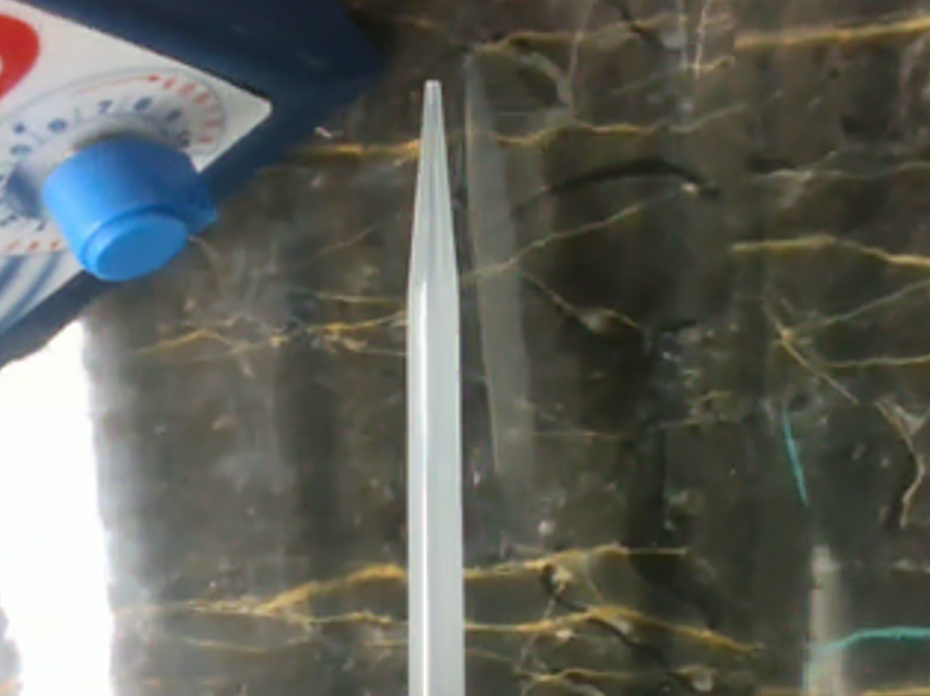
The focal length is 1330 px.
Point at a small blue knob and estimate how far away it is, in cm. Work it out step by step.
Position in the image: (125, 196)
Endpoints: (69, 240), (192, 163)
Span in the image = sqrt((192 - 69)^2 + (240 - 163)^2) = 145 px
True span ≈ 2.4 cm
Depth = focal length * true span / span in the image = 1330 * 2.4 / 145 = 22.0 cm
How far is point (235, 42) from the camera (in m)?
0.216
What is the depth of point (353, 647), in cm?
32.8
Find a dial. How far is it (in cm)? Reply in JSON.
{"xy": [158, 102], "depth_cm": 21.6}
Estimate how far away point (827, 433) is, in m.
0.289
